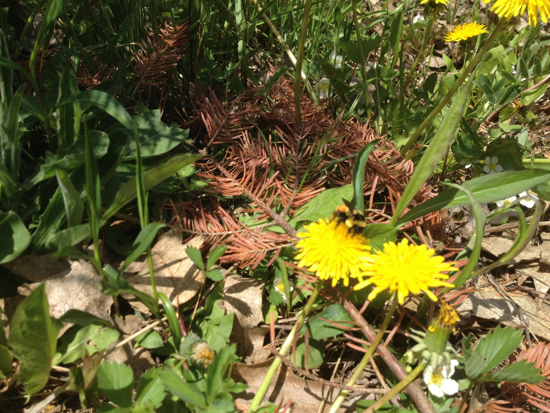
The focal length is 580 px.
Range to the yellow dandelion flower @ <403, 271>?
23.0 centimeters.
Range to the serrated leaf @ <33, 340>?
22.7 centimeters.
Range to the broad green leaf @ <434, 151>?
25.5 centimeters.
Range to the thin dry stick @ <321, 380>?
23.9 centimeters.
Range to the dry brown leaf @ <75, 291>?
25.8 centimeters.
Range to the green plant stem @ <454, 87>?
31.5 centimeters.
